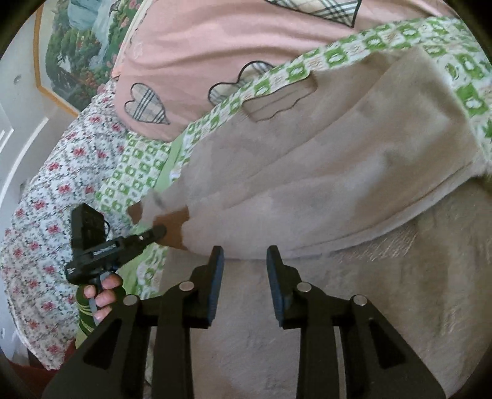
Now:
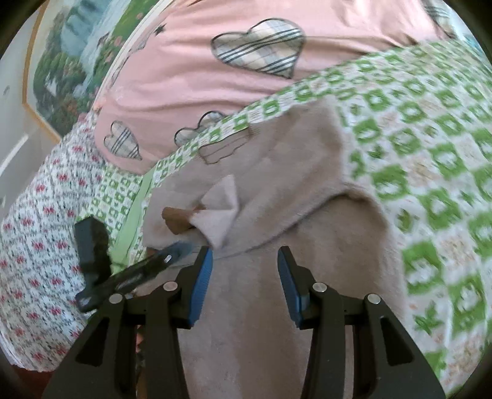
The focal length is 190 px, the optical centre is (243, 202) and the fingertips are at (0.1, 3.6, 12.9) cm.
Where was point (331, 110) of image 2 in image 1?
[431, 63]
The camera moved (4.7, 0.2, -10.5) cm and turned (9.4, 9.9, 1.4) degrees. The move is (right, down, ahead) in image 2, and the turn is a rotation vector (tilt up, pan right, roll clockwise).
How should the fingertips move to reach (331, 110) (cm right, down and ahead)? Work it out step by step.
Match in image 1: (431, 63)
Lens distortion: too large to triangulate
Depth ≈ 24.3 cm
Right of the camera ≈ 13.3 cm
Down from the camera ≈ -14.0 cm
From the fingertips = (right, down, depth) − fingertips = (13.3, -14.0, 24.3) − (0.1, 3.6, 12.9) = (13.2, -17.6, 11.4) cm
If I closed now, would that point be between the fingertips? no
